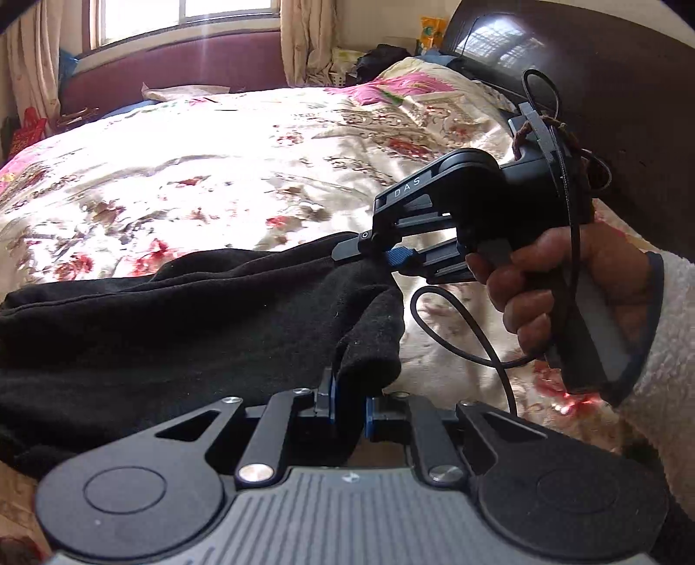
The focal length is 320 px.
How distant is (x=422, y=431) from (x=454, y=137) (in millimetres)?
796

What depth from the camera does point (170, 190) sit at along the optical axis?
450 millimetres

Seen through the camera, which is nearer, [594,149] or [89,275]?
[89,275]

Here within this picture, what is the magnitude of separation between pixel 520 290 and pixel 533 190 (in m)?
0.066

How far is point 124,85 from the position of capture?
52.81 inches

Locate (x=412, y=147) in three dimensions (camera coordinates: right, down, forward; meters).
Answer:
(0.145, -0.351, 0.666)

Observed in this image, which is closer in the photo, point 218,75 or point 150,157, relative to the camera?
point 150,157

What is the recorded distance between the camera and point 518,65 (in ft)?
2.599

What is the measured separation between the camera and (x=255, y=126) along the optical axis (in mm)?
684

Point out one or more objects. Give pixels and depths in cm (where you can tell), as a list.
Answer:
- black cable [456,348]
- floral bedspread [217,174]: 49.4 cm
- dark headboard [608,87]

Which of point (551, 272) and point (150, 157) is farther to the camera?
point (150, 157)

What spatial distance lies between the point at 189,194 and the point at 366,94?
0.687 metres

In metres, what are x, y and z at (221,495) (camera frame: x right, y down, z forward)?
(-0.026, 0.039, 0.052)

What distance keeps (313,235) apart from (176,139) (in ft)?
1.730

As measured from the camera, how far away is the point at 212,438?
6.8 cm

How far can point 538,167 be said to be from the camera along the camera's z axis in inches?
6.76

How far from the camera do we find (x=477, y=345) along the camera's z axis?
0.999 ft

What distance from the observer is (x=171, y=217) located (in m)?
0.404
